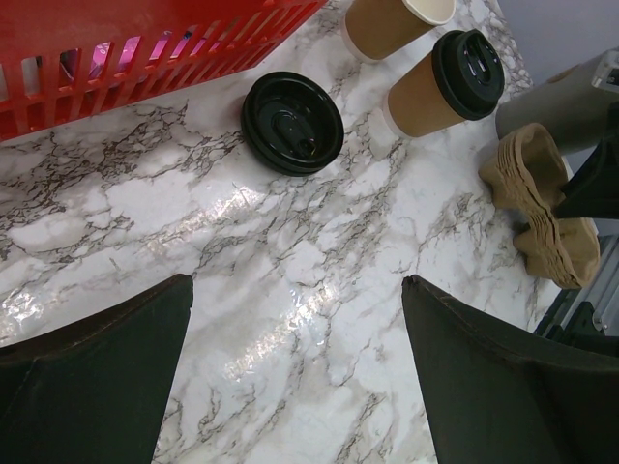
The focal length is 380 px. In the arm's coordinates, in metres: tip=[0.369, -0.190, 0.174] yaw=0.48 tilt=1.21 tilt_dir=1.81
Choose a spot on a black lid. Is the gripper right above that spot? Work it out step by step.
Black lid: pixel (291, 121)
Spot straight below the gripper: (191, 309)
Offset right in the picture ≈ 0.068 m
Offset up in the picture ≈ 0.164 m
Picture right, in the arm's axes = (cos(yaw), sin(yaw)) = (cos(0.48), sin(0.48)) = (0.887, 0.462)
Picture up, in the arm's axes = (-sin(yaw), cos(yaw)) = (-0.462, 0.887)
Move = offset right × picture right + offset up × picture up = 0.068 × (0.887, 0.462) + 0.164 × (-0.462, 0.887) = (-0.015, 0.177) m
Target = tip + move = (0.369, -0.190) + (-0.015, 0.177) = (0.354, -0.013) m
Length of the move = √((-0.015)² + 0.177²) = 0.178 m
Lined up (within 0.02 m)? 0.178 ≥ 0.02, so no
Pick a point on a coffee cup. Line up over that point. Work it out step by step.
Coffee cup: pixel (455, 86)
Spot straight below the gripper: (191, 309)
Offset right in the picture ≈ 0.194 m
Offset up in the picture ≈ 0.199 m
Picture right, in the arm's axes = (cos(yaw), sin(yaw)) = (cos(0.48), sin(0.48)) = (0.887, 0.462)
Picture up, in the arm's axes = (-sin(yaw), cos(yaw)) = (-0.462, 0.887)
Move = offset right × picture right + offset up × picture up = 0.194 × (0.887, 0.462) + 0.199 × (-0.462, 0.887) = (0.080, 0.266) m
Target = tip + move = (0.369, -0.190) + (0.080, 0.266) = (0.449, 0.076) m
Length of the move = √(0.080² + 0.266²) = 0.278 m
Lined up before the move (within 0.02 m)? 0.278 ≥ 0.02, so no
